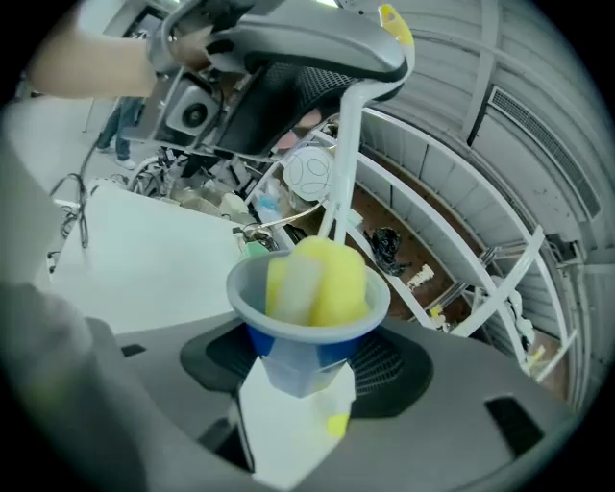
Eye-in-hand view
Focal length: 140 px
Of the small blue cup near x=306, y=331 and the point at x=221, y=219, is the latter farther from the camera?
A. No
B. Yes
B.

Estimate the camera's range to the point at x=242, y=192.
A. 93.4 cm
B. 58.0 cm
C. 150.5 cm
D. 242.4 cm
D.

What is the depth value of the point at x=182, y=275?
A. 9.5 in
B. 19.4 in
A.

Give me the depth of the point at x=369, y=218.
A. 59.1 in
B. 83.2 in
A.

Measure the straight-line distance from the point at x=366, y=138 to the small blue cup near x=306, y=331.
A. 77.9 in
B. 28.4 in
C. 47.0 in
A.

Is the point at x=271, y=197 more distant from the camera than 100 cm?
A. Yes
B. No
A.

